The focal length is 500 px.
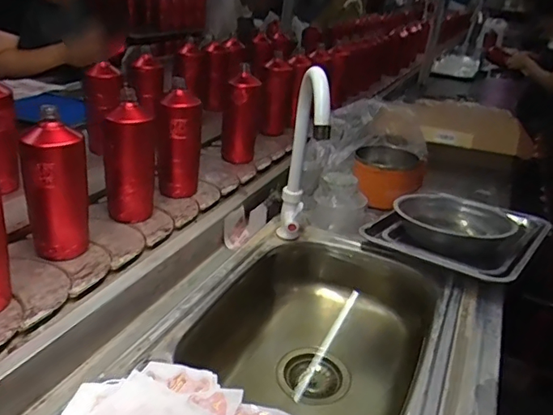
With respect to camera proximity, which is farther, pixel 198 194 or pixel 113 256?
pixel 198 194

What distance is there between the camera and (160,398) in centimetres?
52.5

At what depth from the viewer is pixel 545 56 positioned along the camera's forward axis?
2521mm

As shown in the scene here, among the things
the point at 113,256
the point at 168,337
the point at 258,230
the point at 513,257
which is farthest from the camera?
the point at 258,230

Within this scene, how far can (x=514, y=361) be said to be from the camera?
1661 millimetres

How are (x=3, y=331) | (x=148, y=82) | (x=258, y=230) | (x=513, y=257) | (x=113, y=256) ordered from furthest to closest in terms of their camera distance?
(x=148, y=82)
(x=258, y=230)
(x=513, y=257)
(x=113, y=256)
(x=3, y=331)

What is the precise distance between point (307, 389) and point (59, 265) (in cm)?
40.4

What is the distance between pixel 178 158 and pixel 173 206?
89 mm

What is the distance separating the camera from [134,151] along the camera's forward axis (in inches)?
31.96

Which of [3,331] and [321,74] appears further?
[321,74]

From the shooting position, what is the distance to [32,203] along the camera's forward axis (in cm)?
70.2

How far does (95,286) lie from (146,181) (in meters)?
0.23

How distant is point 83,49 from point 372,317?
4.834 feet

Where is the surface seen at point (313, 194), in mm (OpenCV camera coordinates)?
(74, -27, 990)

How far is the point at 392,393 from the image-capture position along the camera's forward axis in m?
0.74

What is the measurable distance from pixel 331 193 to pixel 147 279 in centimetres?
38.0

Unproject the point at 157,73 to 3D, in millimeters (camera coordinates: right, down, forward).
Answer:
(-281, -316, 1171)

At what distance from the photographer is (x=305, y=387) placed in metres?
0.73

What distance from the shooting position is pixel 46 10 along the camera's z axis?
1647 millimetres

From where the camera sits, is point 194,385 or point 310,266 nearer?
point 194,385

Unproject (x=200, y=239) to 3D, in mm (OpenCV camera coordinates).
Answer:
(-131, 55, 857)

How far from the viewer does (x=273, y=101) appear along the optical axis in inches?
50.87

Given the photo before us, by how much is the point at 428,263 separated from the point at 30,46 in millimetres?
1589
